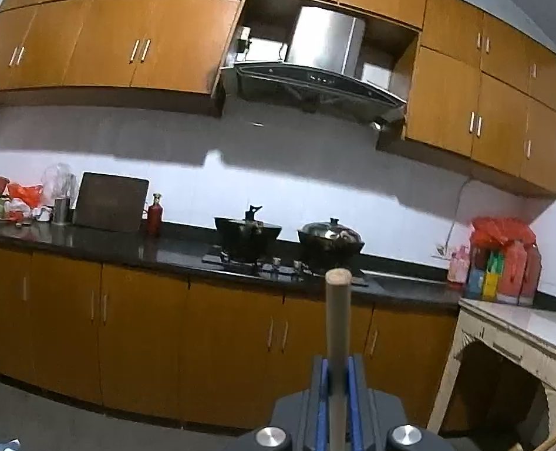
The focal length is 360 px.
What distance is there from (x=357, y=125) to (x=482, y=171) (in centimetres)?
76.6

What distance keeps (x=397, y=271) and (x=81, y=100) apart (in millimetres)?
2099

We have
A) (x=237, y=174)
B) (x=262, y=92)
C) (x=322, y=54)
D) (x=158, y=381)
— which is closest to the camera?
(x=158, y=381)

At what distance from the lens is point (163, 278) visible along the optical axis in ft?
4.521

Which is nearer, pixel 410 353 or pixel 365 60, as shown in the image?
pixel 410 353

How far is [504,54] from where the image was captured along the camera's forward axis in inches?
64.72

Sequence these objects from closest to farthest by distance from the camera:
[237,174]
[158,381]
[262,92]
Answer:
1. [158,381]
2. [262,92]
3. [237,174]

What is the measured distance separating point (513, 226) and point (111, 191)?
7.813 feet

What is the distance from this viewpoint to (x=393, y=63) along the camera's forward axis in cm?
198.1

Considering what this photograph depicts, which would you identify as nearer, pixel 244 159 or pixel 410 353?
pixel 410 353

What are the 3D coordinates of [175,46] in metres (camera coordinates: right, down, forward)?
(-0.516, -0.866, 1.536)

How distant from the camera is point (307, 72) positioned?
150.4cm

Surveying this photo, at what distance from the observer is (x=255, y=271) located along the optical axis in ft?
4.785

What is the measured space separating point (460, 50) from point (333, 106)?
0.778m

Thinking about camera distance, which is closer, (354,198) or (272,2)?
(272,2)

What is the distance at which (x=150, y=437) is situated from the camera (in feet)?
4.314

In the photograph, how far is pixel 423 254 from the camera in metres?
2.043

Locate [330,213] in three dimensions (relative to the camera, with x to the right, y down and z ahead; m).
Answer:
(0.288, -0.067, 1.996)

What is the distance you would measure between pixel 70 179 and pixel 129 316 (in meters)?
1.003

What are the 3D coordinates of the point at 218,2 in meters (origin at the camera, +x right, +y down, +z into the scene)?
(-0.339, -1.112, 1.534)

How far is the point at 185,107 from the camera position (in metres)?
1.809

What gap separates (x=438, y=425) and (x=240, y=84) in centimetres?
191.8

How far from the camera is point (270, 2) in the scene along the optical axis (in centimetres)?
166.8
